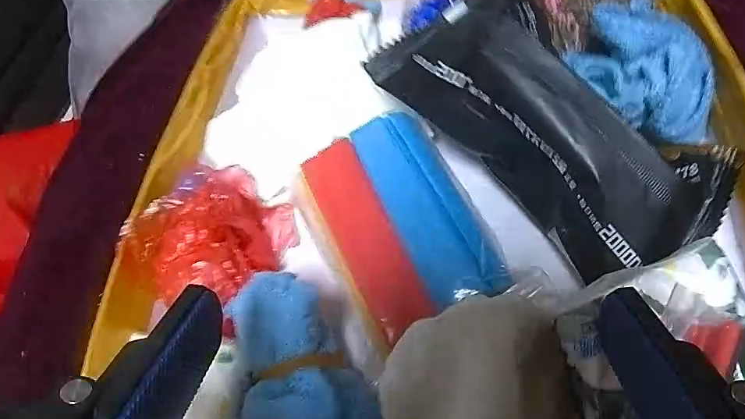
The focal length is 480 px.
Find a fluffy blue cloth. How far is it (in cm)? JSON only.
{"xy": [654, 74], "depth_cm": 14.6}
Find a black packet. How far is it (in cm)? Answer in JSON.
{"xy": [589, 179], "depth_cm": 13.2}
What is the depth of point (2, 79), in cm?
77.3
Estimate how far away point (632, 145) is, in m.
0.134
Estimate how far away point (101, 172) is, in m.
0.252
